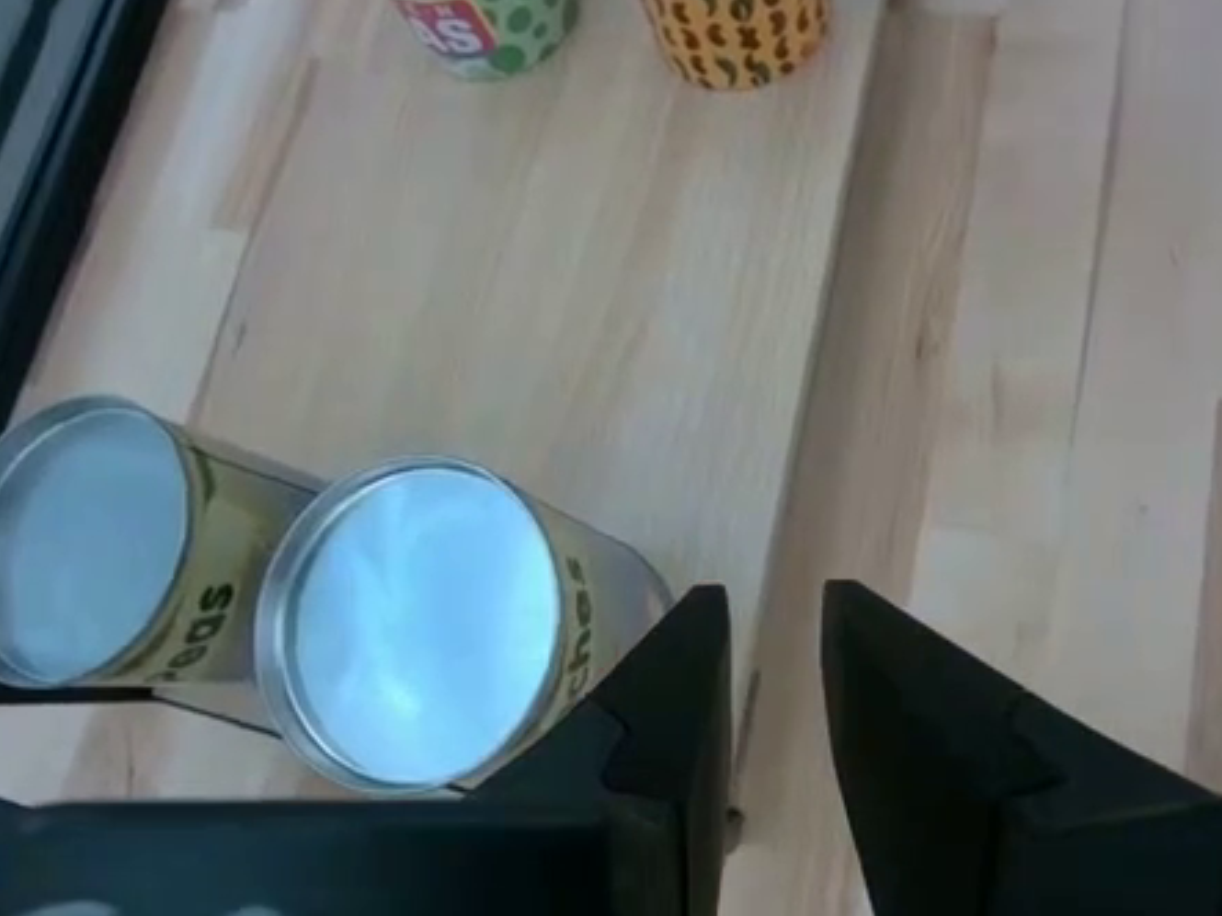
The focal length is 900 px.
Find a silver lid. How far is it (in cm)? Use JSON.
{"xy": [409, 600], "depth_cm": 18.3}
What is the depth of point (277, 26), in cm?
42.7
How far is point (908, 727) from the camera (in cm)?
7.3
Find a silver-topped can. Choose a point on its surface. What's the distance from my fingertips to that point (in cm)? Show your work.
Where the fingertips would meet: pixel (773, 624), depth ≈ 11.0 cm
Silver-topped can: pixel (119, 517), depth ≈ 20.4 cm
Forward = object depth - fingertip depth = 20.4 - 11.0 = 9.4 cm
Right of the fingertips ≈ -14.1 cm
Down from the fingertips ≈ -0.8 cm
Distance = sqrt(forward^2 + right^2 + down^2) = sqrt(9.4^2 + (-14.1)^2 + (-0.8)^2) = 17.0 cm
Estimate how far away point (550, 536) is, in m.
0.179
